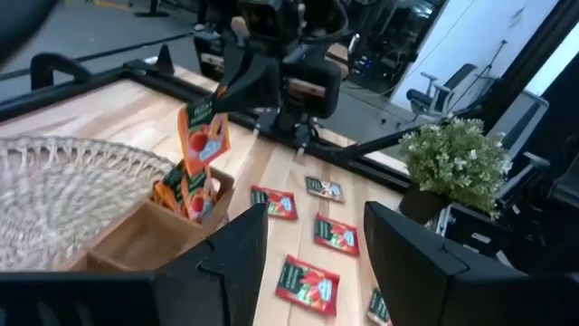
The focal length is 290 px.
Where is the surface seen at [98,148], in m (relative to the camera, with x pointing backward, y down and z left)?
(-0.422, -0.025, 0.280)

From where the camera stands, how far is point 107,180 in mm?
380

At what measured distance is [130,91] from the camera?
604mm

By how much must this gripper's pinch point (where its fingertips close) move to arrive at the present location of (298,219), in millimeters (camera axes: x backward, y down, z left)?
(-359, 66, -1)

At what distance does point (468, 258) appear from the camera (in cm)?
6.4

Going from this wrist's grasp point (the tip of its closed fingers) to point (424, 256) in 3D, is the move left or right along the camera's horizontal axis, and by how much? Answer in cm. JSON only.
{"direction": "right", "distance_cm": 2.0}

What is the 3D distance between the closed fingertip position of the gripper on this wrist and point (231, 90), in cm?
22.2

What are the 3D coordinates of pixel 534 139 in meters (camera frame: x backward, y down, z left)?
(-2.349, -0.219, -1.968)

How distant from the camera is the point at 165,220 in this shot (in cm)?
31.5

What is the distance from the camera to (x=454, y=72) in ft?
12.837

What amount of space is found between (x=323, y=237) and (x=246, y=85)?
26.2cm

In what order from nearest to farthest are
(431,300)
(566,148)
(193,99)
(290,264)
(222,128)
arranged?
(431,300) → (222,128) → (290,264) → (193,99) → (566,148)

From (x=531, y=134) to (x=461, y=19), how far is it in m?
2.537

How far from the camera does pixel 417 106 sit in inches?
149.61

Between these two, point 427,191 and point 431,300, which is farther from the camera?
point 427,191

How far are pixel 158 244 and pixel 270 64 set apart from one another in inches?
9.08

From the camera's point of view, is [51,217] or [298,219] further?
[298,219]

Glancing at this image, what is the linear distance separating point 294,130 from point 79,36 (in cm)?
336.9

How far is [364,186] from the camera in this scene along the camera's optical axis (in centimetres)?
64.5

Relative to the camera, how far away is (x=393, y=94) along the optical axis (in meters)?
4.305

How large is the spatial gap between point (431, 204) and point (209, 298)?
582mm

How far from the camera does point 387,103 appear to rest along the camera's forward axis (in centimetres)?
425.2

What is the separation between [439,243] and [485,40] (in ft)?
15.250

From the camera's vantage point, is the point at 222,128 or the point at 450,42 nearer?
the point at 222,128

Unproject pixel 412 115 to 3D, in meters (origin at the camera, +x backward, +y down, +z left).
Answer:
(-4.169, -0.720, -1.723)

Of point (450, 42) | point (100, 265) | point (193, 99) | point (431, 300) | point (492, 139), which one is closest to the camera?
point (431, 300)

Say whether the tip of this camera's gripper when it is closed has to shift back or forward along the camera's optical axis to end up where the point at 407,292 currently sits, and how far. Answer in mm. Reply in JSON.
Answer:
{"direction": "back", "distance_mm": 34}
